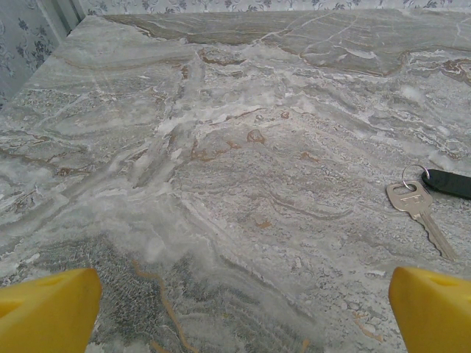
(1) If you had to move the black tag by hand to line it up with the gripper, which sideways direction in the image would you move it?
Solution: left
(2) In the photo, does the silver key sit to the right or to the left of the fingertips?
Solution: right
